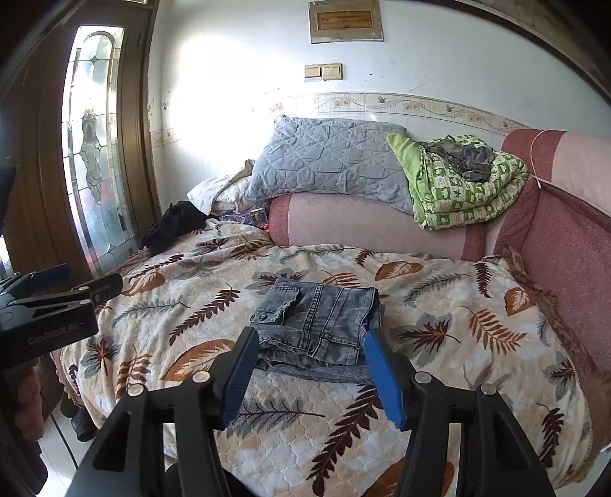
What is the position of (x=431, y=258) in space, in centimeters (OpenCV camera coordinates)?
(40.0, -3.7, 69.6)

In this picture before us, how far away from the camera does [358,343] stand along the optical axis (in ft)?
1.222

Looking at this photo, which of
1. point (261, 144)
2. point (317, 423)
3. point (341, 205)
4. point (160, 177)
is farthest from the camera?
point (160, 177)

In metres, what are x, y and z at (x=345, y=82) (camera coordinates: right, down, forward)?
(0.155, -0.807, 0.765)

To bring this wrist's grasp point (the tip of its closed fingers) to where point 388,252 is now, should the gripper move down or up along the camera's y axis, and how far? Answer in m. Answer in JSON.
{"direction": "up", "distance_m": 0.093}

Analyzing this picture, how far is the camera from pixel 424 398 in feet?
0.225

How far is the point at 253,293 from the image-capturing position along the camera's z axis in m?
0.559

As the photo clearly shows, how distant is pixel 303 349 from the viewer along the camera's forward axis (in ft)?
1.098

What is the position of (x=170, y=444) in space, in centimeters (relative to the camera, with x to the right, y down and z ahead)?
(-21.9, 27.4, 23.9)

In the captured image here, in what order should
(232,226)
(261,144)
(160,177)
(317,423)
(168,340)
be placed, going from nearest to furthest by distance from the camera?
(317,423) → (168,340) → (232,226) → (261,144) → (160,177)

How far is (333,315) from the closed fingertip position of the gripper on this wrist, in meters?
0.303

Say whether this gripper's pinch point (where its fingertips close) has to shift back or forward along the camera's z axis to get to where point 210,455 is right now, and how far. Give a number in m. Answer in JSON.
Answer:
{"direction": "back", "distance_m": 0.083}

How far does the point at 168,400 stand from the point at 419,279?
62.8cm

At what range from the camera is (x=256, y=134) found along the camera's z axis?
3.181ft

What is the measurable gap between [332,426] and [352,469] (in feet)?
0.231

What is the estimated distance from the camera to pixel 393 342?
1.336ft

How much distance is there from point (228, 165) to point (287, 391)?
1113 mm

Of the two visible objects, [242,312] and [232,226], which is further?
[232,226]

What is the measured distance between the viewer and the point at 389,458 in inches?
8.39

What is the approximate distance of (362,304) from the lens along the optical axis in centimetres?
43.9

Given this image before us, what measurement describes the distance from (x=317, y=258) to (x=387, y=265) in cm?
21.5

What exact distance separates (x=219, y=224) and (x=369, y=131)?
686mm

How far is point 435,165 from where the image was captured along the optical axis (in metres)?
0.593

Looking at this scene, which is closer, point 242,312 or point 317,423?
point 317,423

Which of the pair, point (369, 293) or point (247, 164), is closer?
point (369, 293)

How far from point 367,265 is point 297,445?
526 mm

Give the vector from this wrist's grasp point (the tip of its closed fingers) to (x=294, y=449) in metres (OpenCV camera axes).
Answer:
(-0.021, 0.196, 0.108)
